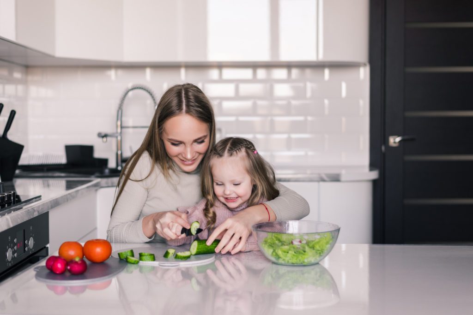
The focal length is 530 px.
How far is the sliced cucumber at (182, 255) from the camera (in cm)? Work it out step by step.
Edge pixels: (174, 256), (191, 255)
True size ≈ 4.2 cm
Size in pixels = √((191 - 174)² + (256 - 255)²) = 17 px
Depth = focal length × true size / size in pixels = 530 × 4.2 / 17 = 130.9 cm
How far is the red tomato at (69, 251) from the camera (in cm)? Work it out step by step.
Edge pixels: (58, 251), (83, 251)
True size ≈ 6.0 cm
Size in pixels = 83 - 58 = 25 px
Depth = focal length × true size / size in pixels = 530 × 6.0 / 25 = 127.2 cm
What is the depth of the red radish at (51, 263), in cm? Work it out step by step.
Edge pixels: (56, 255), (48, 270)
True size ≈ 3.7 cm
Size in pixels = √((56 - 48)² + (270 - 255)²) = 17 px
Depth = focal length × true size / size in pixels = 530 × 3.7 / 17 = 115.4 cm
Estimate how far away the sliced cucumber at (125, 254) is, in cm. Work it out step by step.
Edge pixels: (118, 257), (134, 252)
True size ≈ 4.0 cm
Size in pixels = √((134 - 118)² + (257 - 252)²) = 17 px
Depth = focal length × true size / size in pixels = 530 × 4.0 / 17 = 124.7 cm
